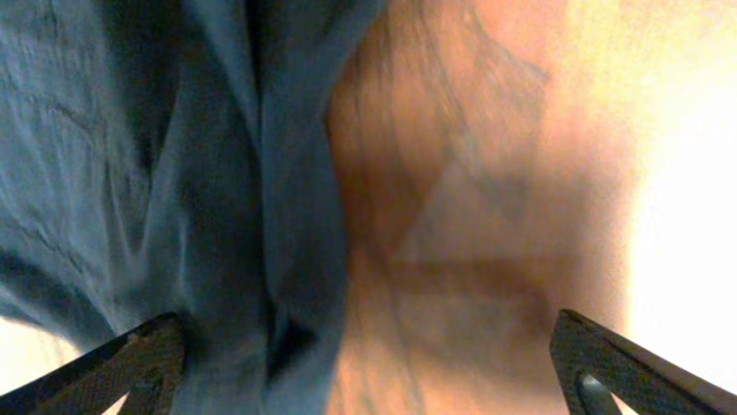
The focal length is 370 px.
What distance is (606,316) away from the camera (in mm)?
94

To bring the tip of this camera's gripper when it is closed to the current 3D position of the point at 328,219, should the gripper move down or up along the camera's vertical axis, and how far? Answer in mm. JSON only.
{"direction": "up", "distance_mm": 31}

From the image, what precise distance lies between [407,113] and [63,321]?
0.188m

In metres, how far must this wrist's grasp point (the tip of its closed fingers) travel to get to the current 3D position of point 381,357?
0.034

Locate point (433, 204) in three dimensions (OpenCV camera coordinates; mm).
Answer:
(19, 0, 106)

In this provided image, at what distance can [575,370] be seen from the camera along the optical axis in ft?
0.282

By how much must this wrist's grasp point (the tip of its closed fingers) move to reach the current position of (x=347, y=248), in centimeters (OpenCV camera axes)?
(-0.6, -2.1, 2.6)

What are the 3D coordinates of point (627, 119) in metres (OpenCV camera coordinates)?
(0.059, -0.020, 0.084)

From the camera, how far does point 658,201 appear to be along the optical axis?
84 millimetres

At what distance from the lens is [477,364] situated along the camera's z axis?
111mm

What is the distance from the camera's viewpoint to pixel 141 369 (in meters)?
0.078

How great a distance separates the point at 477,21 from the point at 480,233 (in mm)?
54

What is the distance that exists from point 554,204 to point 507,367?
50mm

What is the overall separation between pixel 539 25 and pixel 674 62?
2.9 cm

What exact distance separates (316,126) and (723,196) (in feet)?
0.326

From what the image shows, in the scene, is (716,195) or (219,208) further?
(219,208)

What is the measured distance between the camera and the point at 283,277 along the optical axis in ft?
0.393

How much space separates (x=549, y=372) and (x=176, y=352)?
100 millimetres

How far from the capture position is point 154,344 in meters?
0.083

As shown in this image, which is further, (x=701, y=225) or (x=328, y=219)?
(x=328, y=219)

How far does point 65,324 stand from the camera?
0.577 feet

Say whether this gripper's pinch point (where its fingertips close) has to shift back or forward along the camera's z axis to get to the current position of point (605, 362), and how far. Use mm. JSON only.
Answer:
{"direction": "back", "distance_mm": 20}

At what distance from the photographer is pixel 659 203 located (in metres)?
0.084

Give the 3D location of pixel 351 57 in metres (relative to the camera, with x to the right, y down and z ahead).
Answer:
(-0.004, -0.042, 0.107)
